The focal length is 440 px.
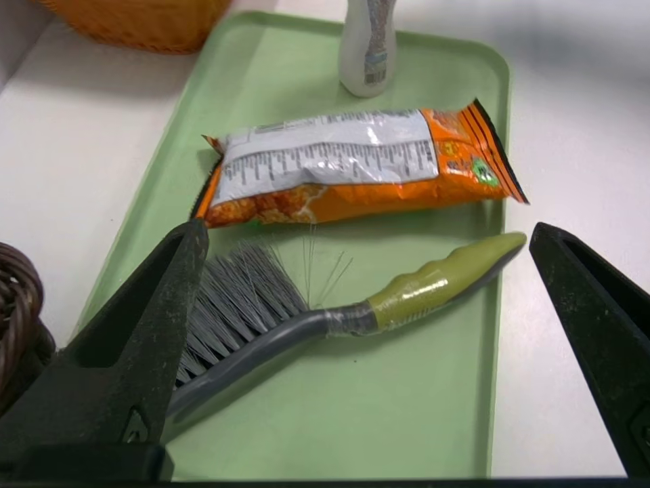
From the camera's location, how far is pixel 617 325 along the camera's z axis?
3.24 inches

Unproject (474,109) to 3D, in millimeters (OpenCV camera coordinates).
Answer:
(118, -106, 340)

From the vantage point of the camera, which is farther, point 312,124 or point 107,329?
point 312,124

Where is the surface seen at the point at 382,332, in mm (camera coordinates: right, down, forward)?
(38, 58, 287)

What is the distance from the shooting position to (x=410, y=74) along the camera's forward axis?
381mm

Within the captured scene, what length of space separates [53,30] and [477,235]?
43.0 centimetres

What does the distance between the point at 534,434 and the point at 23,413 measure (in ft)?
0.90

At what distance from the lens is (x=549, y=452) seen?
255 mm

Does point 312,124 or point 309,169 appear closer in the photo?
point 309,169

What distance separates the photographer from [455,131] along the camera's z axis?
0.974ft

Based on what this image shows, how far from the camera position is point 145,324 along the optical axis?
3.29 inches

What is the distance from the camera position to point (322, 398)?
27.1 cm

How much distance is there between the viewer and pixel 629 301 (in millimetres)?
87

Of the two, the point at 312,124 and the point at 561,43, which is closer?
the point at 312,124

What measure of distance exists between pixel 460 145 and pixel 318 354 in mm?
167

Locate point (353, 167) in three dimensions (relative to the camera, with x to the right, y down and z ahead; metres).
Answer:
(0.019, -0.049, 0.279)

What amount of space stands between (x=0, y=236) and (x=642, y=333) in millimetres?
394

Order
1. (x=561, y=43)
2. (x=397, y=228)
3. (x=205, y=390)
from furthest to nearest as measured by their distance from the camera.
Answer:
(x=561, y=43), (x=397, y=228), (x=205, y=390)

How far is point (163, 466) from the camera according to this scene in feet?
0.20

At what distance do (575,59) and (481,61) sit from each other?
8.7cm

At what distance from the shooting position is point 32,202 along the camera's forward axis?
0.34 m

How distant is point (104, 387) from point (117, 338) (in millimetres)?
14

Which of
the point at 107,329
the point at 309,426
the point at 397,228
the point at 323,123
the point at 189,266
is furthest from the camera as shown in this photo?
the point at 397,228
